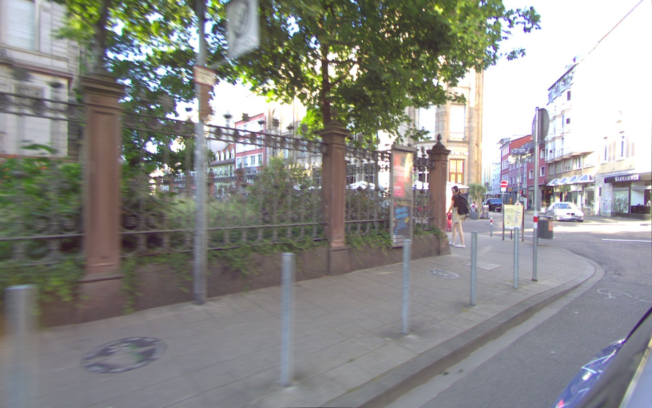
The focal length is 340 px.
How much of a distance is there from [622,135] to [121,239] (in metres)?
41.0

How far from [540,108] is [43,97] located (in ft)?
23.3

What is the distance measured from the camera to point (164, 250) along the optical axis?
4094 mm

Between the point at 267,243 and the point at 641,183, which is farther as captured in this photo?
the point at 641,183

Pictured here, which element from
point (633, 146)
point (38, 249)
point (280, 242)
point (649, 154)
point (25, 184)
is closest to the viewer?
point (38, 249)

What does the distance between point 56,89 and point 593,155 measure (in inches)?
1835

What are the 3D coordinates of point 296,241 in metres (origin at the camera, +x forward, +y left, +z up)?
(5.29, 0.40, -0.62)

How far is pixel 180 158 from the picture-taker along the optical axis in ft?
88.1

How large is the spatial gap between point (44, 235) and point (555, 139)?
187ft

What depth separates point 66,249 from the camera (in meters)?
3.98

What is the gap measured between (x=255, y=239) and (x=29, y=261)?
8.27ft

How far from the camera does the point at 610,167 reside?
33.0 m

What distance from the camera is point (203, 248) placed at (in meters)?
4.32

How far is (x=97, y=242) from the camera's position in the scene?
3.53 metres

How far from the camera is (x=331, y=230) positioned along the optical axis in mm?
5732

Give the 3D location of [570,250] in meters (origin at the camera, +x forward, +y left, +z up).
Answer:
(9.65, -7.13, -1.39)

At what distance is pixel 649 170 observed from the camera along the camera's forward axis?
26222 millimetres

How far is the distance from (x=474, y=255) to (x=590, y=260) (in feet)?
10.3

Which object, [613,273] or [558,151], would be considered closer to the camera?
[613,273]

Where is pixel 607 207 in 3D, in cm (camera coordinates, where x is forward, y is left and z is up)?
(3273, -2773, -73)

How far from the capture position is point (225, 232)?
5224 mm

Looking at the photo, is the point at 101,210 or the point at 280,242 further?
the point at 280,242

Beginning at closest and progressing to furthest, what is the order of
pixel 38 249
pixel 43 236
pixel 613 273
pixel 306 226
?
pixel 43 236 → pixel 38 249 → pixel 306 226 → pixel 613 273
